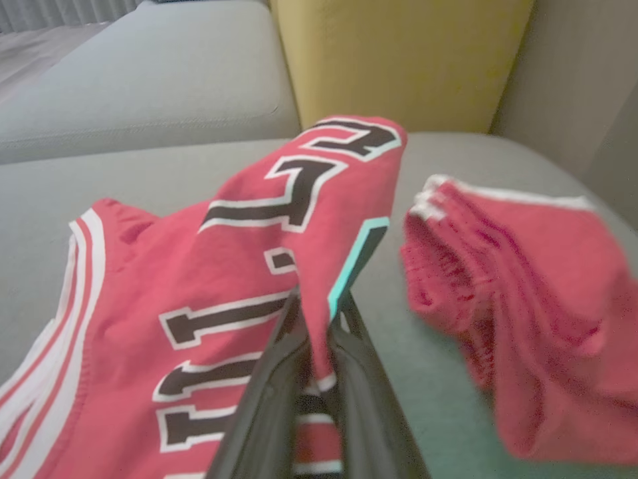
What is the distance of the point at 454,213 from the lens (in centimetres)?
18.6

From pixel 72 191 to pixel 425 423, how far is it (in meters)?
0.352

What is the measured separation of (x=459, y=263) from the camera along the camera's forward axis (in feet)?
0.666

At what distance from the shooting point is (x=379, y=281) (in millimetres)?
224

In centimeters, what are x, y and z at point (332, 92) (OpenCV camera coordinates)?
(2.0, -21.4, 49.5)

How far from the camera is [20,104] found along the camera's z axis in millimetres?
561

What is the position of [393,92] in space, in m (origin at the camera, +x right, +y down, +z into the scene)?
(0.108, -0.211, 0.488)

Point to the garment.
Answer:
(263, 279)

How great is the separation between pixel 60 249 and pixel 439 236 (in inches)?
10.69

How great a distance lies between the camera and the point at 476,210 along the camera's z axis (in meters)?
0.182

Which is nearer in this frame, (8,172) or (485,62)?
(8,172)

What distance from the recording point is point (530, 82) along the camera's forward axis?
478mm

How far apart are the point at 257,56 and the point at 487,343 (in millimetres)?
778

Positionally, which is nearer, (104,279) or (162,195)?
(104,279)

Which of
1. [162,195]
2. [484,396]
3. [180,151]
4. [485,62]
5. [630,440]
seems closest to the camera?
[630,440]

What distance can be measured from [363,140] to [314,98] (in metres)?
0.453

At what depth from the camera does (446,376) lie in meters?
0.177

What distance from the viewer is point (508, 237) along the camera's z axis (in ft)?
0.531
